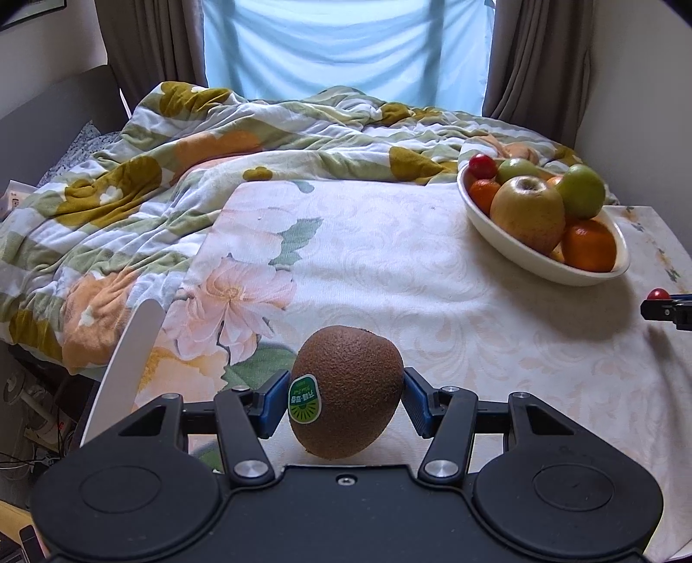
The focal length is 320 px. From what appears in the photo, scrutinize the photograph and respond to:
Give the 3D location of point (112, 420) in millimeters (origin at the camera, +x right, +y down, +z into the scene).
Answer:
(-132, 66, 138)

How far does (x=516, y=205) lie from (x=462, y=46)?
4.480ft

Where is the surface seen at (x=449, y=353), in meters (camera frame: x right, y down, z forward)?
(0.065, 0.032, 0.195)

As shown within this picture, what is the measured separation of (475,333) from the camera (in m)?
0.205

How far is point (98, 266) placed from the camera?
20.17 inches

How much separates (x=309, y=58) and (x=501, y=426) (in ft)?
4.973

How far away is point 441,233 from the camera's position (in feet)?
0.899

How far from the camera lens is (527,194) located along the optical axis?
0.217m

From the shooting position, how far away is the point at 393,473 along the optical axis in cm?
6.1

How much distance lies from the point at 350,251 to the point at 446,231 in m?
0.092

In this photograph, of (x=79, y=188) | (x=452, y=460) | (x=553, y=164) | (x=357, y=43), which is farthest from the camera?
(x=357, y=43)

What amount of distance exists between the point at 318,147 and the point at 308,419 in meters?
0.781

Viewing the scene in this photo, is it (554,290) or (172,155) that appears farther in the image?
(172,155)

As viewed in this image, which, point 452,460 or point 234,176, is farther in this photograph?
point 234,176

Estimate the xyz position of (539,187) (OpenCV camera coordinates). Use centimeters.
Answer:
(15.9, -9.5, 22.0)

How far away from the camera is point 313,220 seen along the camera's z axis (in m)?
0.283

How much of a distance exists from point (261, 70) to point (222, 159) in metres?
0.854

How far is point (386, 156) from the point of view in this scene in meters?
0.660

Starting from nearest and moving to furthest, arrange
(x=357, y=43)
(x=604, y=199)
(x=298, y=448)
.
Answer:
(x=298, y=448), (x=604, y=199), (x=357, y=43)

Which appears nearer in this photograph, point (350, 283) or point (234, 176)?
point (350, 283)

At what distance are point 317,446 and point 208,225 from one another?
0.580 m

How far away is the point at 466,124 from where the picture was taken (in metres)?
0.903

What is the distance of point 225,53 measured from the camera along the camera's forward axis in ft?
3.459
